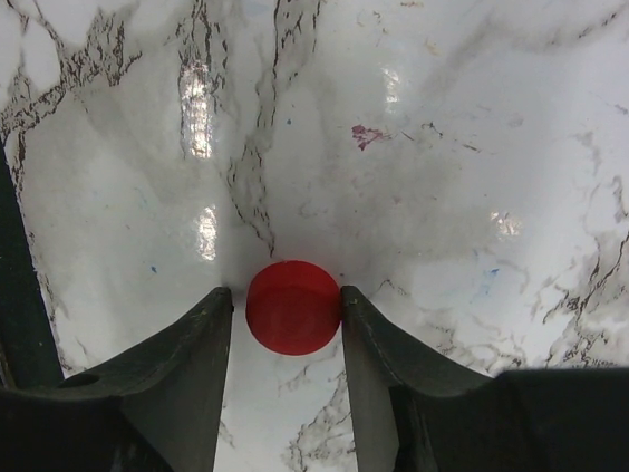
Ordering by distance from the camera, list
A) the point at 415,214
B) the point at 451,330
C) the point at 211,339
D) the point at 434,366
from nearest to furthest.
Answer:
the point at 434,366 < the point at 211,339 < the point at 415,214 < the point at 451,330

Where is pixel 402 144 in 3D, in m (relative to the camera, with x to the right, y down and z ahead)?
(0.026, -0.027, 0.129)

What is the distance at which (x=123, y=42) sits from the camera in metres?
0.116

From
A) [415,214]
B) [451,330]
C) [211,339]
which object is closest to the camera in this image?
[211,339]

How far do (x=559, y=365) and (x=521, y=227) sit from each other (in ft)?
0.210

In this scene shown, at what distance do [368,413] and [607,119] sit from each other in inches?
4.23

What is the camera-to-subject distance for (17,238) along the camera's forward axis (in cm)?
14.5

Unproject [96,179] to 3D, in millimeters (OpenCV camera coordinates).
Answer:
(-67, -18, 133)

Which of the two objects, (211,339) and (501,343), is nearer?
(211,339)

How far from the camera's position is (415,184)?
0.441 ft

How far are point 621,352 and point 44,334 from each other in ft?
0.713

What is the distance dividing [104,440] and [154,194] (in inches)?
3.69

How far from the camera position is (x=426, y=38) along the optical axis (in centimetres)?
11.6

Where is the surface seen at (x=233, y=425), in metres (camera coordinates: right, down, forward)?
(-0.034, 0.079, 0.181)

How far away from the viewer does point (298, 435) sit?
18.3 cm

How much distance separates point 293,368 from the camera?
16.7cm

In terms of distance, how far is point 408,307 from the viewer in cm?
15.4

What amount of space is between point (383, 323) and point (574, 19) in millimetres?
93

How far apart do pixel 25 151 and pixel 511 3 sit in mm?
143

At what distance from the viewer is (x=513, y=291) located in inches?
5.97

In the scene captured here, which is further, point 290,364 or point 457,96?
point 290,364

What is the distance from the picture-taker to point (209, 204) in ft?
0.449

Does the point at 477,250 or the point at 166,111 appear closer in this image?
the point at 166,111
